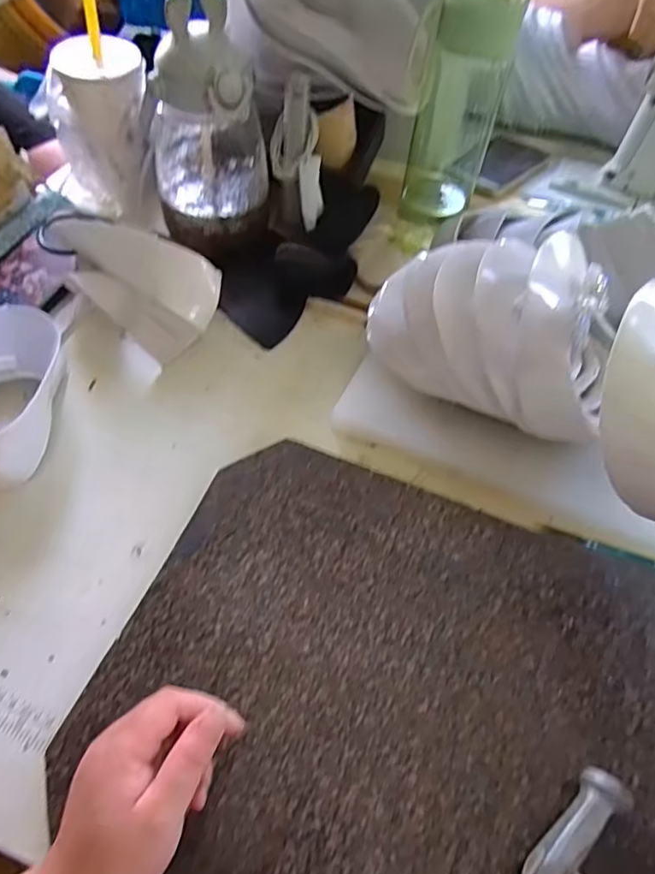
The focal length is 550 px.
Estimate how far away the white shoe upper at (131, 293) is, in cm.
52.9
